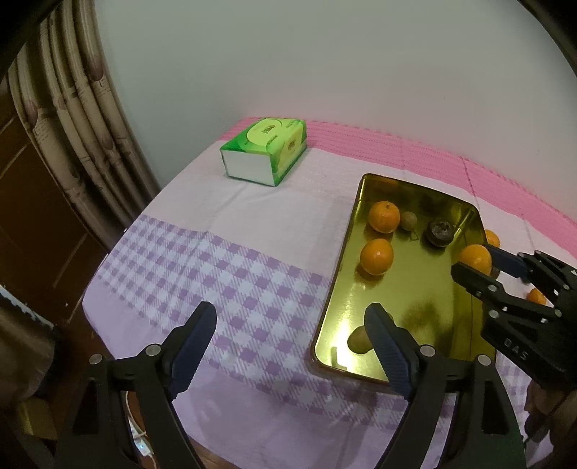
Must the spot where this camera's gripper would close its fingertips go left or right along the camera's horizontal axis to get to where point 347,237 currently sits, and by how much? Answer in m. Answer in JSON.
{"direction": "right", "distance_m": 0.059}

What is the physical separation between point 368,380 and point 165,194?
42.9 centimetres

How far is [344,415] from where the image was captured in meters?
0.15

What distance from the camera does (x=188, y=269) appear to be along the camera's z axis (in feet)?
0.87

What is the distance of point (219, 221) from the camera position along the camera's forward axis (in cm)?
31.2

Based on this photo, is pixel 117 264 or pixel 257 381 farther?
pixel 117 264

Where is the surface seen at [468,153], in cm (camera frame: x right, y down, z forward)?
(41.3, -20.7, 35.1)

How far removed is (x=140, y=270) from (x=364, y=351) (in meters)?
0.31

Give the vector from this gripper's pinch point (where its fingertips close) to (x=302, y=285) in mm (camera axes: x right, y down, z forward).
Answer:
(15, 12, 113)

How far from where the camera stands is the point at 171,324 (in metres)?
0.22

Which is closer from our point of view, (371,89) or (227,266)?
(227,266)

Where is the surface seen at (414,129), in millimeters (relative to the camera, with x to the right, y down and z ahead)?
(289, -261, 397)

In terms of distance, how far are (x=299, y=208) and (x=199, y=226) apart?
151 mm

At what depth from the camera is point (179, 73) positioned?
19.15 inches

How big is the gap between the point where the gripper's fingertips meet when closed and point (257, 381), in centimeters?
11.6

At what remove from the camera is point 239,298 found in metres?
0.24

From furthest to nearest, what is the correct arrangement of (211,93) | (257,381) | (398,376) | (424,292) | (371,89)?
(211,93), (371,89), (424,292), (257,381), (398,376)

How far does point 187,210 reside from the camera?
0.34 meters

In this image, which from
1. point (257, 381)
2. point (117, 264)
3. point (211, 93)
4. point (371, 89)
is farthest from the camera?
point (211, 93)

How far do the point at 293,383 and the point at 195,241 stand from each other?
0.22 metres

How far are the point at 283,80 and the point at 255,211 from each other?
387 mm

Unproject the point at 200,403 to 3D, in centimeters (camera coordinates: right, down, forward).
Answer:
(-8.9, 16.2, 16.8)

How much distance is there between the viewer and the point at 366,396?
16.4 centimetres

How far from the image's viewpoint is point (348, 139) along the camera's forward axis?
436 mm

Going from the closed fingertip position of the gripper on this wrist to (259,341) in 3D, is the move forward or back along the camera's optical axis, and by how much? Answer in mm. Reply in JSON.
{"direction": "forward", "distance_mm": 78}

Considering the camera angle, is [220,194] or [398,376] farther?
[220,194]

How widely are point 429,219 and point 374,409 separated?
26.7 centimetres
